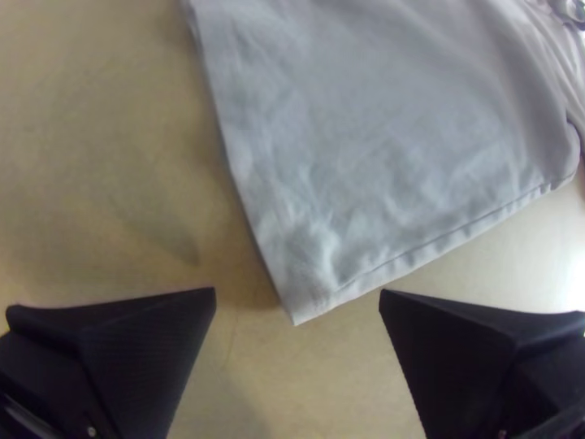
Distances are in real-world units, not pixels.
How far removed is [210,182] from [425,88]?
0.451 feet

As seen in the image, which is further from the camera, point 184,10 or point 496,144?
point 496,144

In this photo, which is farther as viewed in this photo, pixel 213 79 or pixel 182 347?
pixel 213 79

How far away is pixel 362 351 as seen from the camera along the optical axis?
141mm

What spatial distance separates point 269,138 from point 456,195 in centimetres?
11.3

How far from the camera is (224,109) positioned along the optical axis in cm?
12.9

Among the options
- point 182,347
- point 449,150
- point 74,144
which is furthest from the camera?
point 449,150

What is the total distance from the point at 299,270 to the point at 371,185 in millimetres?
56

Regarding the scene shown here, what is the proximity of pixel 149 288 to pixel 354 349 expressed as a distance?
0.114 m

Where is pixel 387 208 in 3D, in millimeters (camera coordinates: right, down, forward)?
(50, -6, 140)

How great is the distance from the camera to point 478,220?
0.151 metres

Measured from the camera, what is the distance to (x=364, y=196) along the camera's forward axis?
0.455 feet

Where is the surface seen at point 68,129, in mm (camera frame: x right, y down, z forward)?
(-127, -51, 115)

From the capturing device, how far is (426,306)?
0.238ft

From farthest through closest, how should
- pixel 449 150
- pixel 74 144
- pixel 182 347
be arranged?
pixel 449 150, pixel 74 144, pixel 182 347

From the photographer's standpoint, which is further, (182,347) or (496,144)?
(496,144)

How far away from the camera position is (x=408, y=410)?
0.148 metres

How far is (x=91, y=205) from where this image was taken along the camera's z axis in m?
0.119

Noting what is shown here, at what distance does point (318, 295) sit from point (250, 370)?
5.6 cm

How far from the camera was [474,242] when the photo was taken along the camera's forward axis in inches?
6.02

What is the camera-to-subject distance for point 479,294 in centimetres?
15.5

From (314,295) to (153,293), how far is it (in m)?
0.080

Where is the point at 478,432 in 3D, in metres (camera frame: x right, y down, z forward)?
(0.046, 0.052, 0.042)
